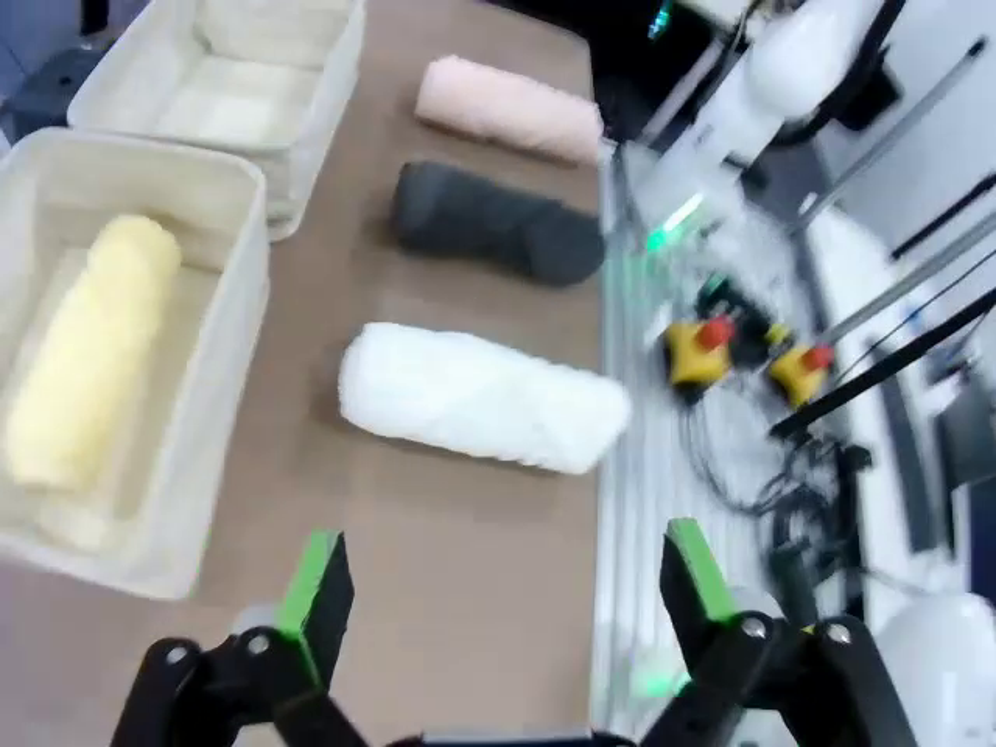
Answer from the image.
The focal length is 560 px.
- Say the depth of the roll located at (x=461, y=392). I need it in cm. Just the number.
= 40.1
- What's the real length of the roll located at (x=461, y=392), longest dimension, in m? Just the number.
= 0.221
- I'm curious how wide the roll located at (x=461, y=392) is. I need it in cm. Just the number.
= 8.7
